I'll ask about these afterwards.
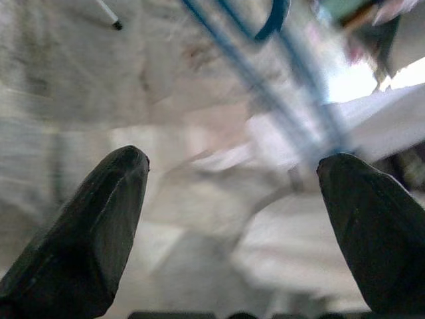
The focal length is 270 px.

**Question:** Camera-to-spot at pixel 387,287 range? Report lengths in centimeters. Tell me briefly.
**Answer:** It's about 6.7 centimetres away.

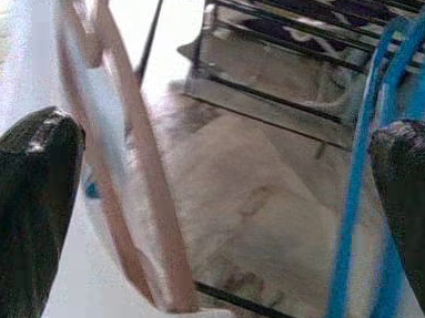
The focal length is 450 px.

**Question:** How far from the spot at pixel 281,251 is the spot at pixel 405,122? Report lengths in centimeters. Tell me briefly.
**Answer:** Close to 98.1 centimetres.

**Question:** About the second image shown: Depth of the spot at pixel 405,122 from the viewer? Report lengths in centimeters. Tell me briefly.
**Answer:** Maybe 10.1 centimetres.

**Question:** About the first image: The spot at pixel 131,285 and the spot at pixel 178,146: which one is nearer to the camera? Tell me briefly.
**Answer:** It's the spot at pixel 131,285.

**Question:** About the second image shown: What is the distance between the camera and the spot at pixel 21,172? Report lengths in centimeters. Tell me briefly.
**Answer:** Depth: 7.0 centimetres.

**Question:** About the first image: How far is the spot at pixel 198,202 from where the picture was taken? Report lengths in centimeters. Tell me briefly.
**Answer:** It's roughly 93.2 centimetres from the lens.

